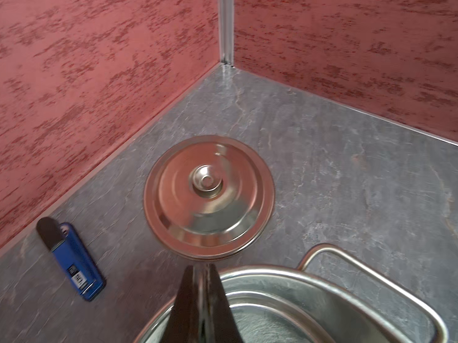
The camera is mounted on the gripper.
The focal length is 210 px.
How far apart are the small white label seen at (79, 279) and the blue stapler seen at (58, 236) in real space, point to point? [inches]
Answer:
3.1 inches.
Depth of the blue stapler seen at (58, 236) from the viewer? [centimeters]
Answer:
34.7 centimeters.
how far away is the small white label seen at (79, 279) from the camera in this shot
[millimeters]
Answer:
319 millimeters.
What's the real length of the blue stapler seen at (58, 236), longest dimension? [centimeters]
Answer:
15.0 centimeters.
